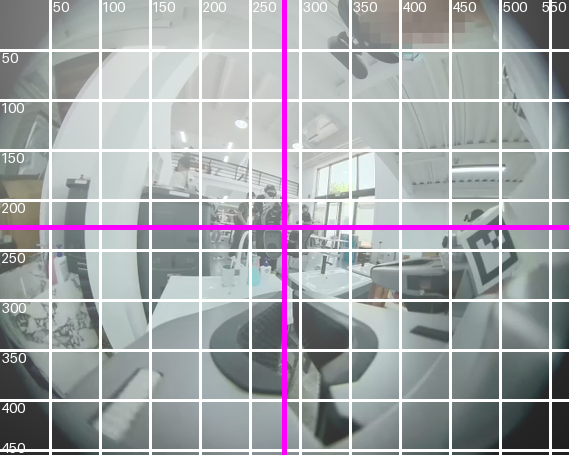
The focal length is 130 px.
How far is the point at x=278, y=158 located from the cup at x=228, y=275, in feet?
22.2
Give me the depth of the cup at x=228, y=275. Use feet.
2.3
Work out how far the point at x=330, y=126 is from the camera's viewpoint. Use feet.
14.4
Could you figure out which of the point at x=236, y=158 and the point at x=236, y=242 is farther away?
point at x=236, y=158
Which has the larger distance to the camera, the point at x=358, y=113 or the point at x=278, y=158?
point at x=278, y=158
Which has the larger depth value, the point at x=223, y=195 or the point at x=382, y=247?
point at x=223, y=195
